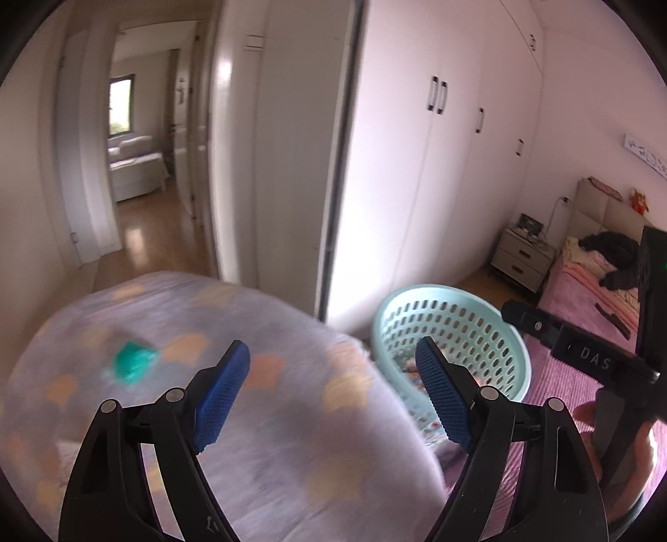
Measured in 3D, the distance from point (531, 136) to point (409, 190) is 172.0 centimetres.
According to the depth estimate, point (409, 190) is 80.1 centimetres from the camera.
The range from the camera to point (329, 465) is 17.6 centimetres.
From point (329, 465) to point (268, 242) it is 100.9 centimetres.
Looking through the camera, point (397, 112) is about 57.9 centimetres away.
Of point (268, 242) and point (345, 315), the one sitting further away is point (268, 242).
